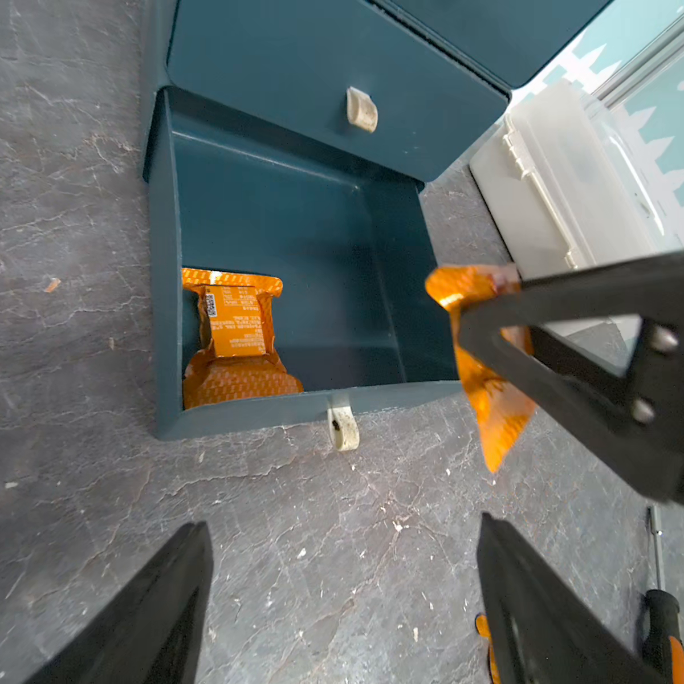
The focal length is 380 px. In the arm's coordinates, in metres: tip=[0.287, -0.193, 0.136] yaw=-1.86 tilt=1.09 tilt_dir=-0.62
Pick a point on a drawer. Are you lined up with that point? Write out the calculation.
Drawer: at (274, 58)
Where the gripper would land if it went straight down: (203, 559)
Error right in the picture ≈ -0.033 m (measured in the arm's xy plane; from this camera angle, the point appears right of the landing spot)
Error up in the picture ≈ 0.191 m
Picture right, in the arm's axes = (cos(yaw), sin(yaw)) = (cos(-1.86), sin(-1.86)) = (-0.285, -0.958)
Picture up, in the arm's axes = (-sin(yaw), cos(yaw)) = (0.958, -0.285)
Move = error right × picture right + error up × picture up = -0.033 × (-0.285, -0.958) + 0.191 × (0.958, -0.285) = (0.192, -0.023) m
New position = tip + move = (0.287, -0.193) + (0.192, -0.023) = (0.479, -0.216) m
Length of the move = √(0.192² + (-0.023)²) = 0.193 m
Lined up (within 0.02 m)? 0.193 ≥ 0.02, so no
